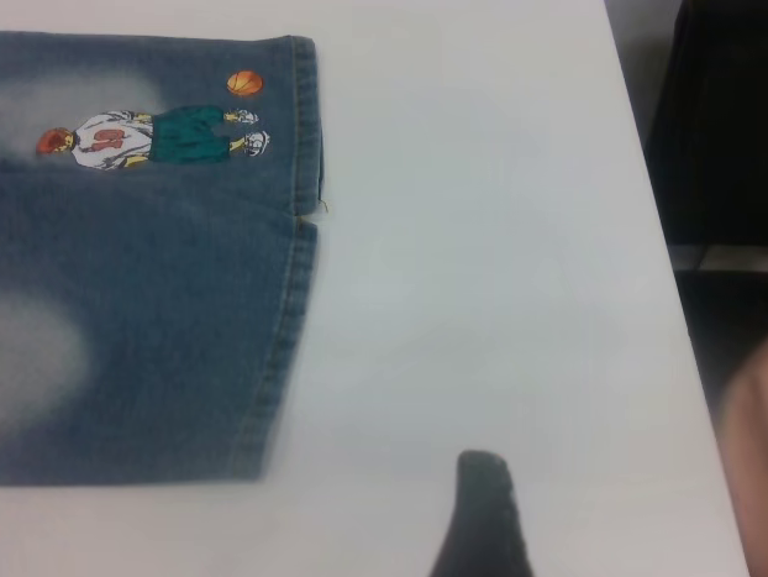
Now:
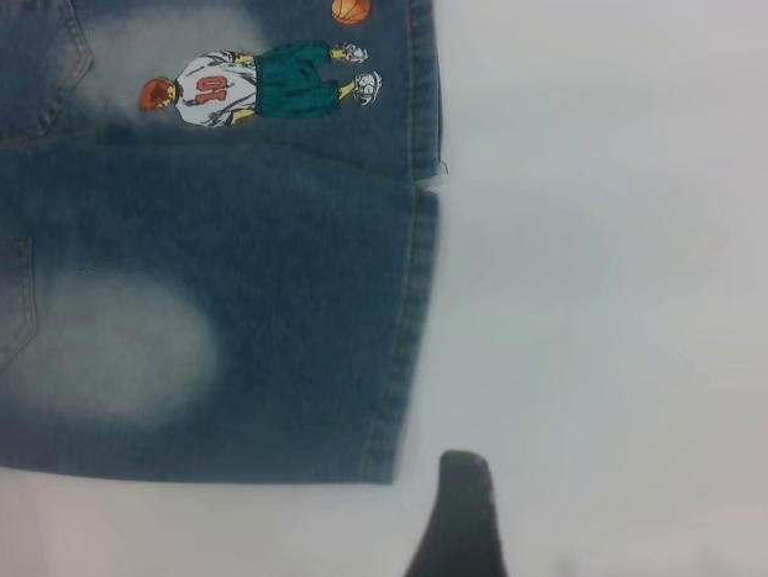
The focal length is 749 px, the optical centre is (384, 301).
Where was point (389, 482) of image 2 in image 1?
[258, 473]
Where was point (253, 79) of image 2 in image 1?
[149, 133]
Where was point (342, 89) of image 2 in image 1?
[233, 143]
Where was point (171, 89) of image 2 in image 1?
[68, 138]
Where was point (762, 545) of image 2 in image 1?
[618, 524]
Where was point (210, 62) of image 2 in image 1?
[109, 118]
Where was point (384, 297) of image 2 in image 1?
[262, 310]
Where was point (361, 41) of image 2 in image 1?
[252, 108]
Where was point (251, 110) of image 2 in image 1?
[144, 157]
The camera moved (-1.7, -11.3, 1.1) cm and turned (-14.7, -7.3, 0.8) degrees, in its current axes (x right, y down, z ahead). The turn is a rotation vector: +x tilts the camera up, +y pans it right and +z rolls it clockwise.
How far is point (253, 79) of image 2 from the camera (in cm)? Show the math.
Same point in image 1: (149, 133)
Lens distortion: small
With the camera's turn undone = (149, 133) rotated by (14.7, 7.3, -0.8) degrees = (230, -74)
Disparity in y = -74 - 79 = -153 px
Pixels from centre = -74 - 301 = -375 px
Depth = (focal length * move down - pixels from centre * move ahead) / disparity = (749 * (-11.3) - (-375) * 1.1) / (-153) = (-8463.7 - (-412.5)) / (-153) = -8051.2 / (-153) = 52.6 cm
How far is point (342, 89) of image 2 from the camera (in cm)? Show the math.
Same point in image 1: (233, 143)
Lens distortion: small
With the camera's turn undone = (233, 143) rotated by (14.7, 7.3, -0.8) degrees = (318, -68)
Disparity in y = -68 - 89 = -157 px
Pixels from centre = -68 - 301 = -369 px
Depth = (focal length * move down - pixels from centre * move ahead) / disparity = (749 * (-11.3) - (-369) * 1.1) / (-157) = (-8463.7 - (-405.9)) / (-157) = -8057.8 / (-157) = 51.3 cm
